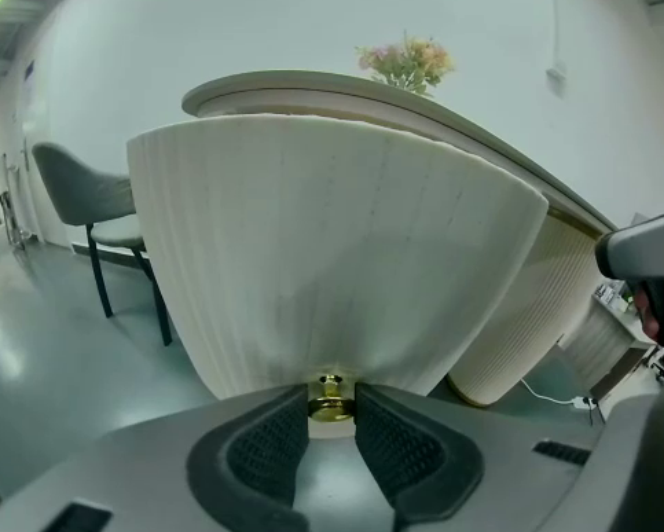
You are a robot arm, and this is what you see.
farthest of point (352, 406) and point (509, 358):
Point (509, 358)
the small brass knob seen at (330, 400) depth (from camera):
9 cm
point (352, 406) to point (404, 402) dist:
3 cm
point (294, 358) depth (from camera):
9 cm
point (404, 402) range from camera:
7 cm
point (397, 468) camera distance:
6 cm
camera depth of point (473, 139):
21 cm
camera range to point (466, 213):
7 cm
